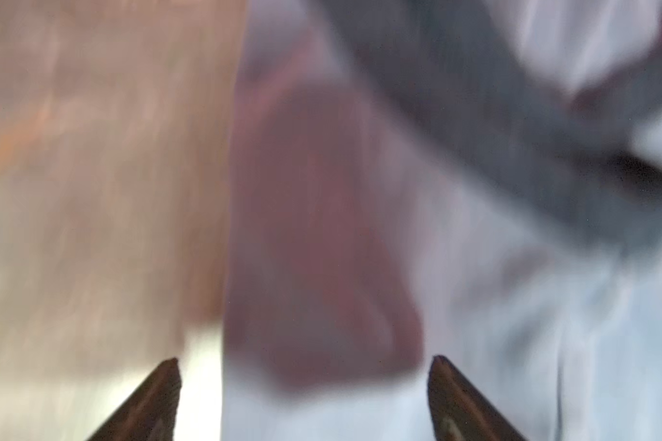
Query: how far is the cloth at (x=618, y=356) away from the gripper tips
No need to be exact.
Result: From the end effector fingertips to the cloth at (x=618, y=356) it is 4 inches.
